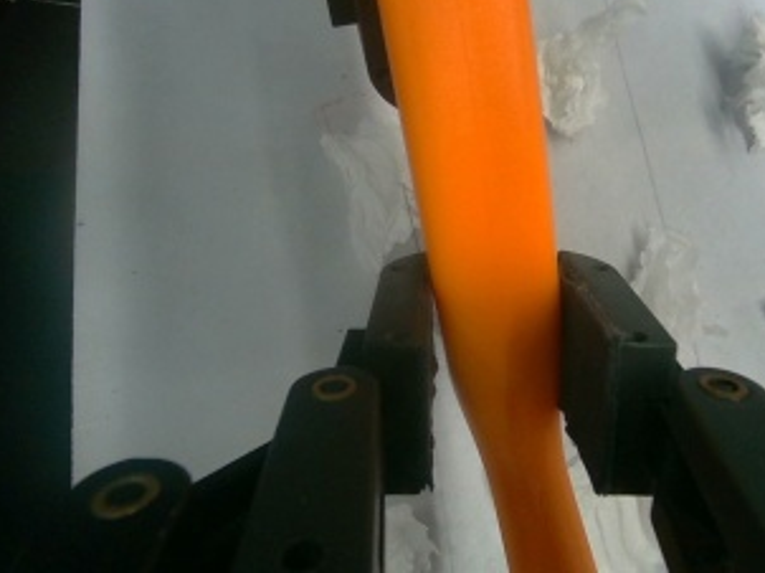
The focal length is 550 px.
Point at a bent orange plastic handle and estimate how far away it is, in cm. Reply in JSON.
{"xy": [452, 6], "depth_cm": 7.7}
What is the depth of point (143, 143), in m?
0.189
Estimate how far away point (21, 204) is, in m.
0.203
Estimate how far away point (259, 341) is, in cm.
17.4
